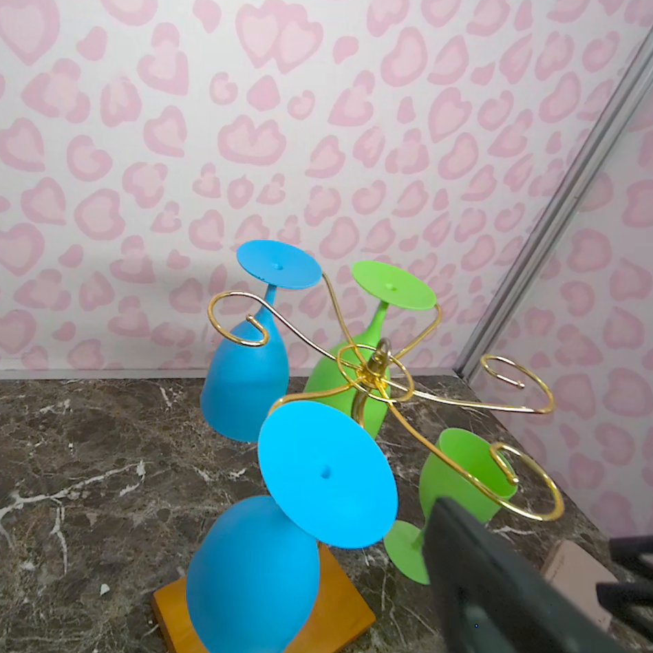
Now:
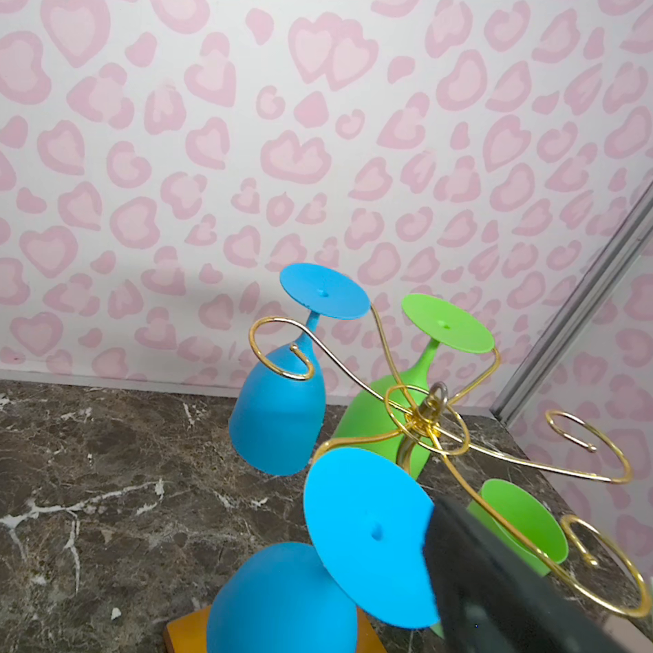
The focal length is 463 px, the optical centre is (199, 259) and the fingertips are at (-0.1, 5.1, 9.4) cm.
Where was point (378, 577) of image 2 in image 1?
[330, 510]
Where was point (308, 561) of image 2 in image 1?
[270, 510]
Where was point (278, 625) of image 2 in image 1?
[247, 571]
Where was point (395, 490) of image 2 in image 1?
[345, 435]
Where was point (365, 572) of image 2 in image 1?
[319, 508]
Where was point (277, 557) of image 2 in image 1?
[242, 511]
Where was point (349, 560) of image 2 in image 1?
[303, 500]
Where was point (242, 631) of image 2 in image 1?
[217, 584]
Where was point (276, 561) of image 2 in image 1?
[242, 516]
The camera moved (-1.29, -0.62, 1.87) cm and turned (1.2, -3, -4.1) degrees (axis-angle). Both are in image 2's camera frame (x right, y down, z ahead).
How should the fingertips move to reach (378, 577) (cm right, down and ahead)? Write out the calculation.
Match in image 1: (330, 510)
Lens distortion: small
Corrected for the turn = (330, 510) rotated by (-1.2, 3, 4.1) degrees = (339, 537)
Parallax in y = 537 - 577 = -40 px
Pixels from centre = 537 - 259 = 278 px
Depth = (focal length × move down - pixels from centre × move ahead) / parallax = (463 × (-0.62) - 278 × 1.87) / (-40) = (-287.06 - 519.86) / (-40) = -806.92 / (-40) = 20.2 cm
Right of the camera ≈ 7.9 cm
Down from the camera ≈ 13.0 cm
From the fingertips = (right, down, depth) - fingertips = (7.9, 13.0, 20.2) - (-0.1, 5.1, 9.4) = (8.0, 7.9, 10.8) cm
Between the fingers? no
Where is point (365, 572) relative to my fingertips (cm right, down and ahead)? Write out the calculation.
Match in image 1: (319, 508)
Lens distortion: small
Corrected for the turn = (319, 508) rotated by (-1.2, 3, 4.1) degrees = (328, 533)
Parallax in y = 533 - 572 = -39 px
Pixels from centre = 533 - 259 = 274 px
Depth = (focal length × move down - pixels from centre × move ahead) / parallax = (463 × (-0.62) - 274 × 1.87) / (-39) = (-287.06 - 512.38) / (-39) = -799.44 / (-39) = 20.5 cm
Right of the camera ≈ 7.4 cm
Down from the camera ≈ 13.0 cm
From the fingertips = (right, down, depth) - fingertips = (7.4, 13.0, 20.5) - (-0.1, 5.1, 9.4) = (7.5, 7.9, 11.1) cm
Between the fingers? no
